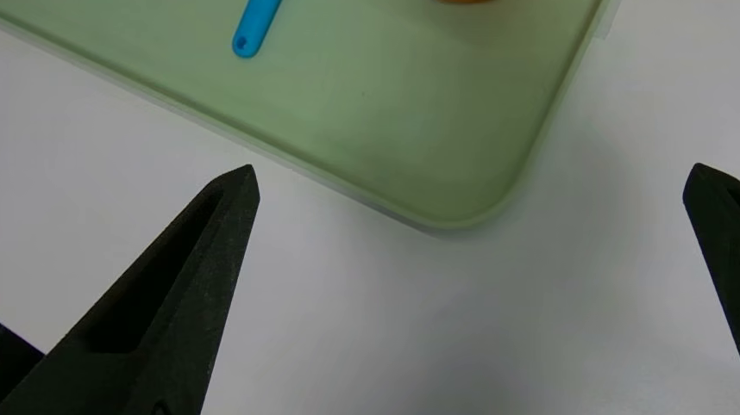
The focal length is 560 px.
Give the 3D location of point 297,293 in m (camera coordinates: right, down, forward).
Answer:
(-0.033, 0.040, 0.263)

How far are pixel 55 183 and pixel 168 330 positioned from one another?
0.903 feet

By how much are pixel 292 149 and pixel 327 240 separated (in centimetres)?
4.8

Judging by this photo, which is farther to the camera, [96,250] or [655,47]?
[96,250]

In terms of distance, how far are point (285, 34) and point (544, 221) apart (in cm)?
15.8

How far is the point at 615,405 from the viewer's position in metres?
0.21

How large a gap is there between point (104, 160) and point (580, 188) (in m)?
0.24

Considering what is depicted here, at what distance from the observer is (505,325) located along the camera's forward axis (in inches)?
9.15

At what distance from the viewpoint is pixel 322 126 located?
0.27 m

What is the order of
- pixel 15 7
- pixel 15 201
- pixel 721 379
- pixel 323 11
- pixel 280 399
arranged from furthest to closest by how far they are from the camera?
pixel 15 7
pixel 15 201
pixel 323 11
pixel 280 399
pixel 721 379

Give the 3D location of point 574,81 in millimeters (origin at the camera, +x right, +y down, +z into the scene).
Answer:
(91, -56, 241)

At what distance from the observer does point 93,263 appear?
0.30 m

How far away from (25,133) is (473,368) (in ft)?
0.90

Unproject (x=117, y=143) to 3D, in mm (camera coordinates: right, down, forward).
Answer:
(-132, -34, 308)

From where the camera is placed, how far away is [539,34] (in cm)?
24.7

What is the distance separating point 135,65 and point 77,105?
4.1 cm

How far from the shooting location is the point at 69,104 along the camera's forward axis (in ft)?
1.05

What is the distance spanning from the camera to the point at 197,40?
301mm

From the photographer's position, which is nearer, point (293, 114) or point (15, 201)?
point (293, 114)

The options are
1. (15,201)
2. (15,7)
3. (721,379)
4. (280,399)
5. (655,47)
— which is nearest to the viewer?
(721,379)

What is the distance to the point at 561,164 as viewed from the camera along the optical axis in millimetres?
236

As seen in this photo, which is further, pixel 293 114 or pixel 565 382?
pixel 293 114

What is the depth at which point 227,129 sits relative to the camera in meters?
0.28
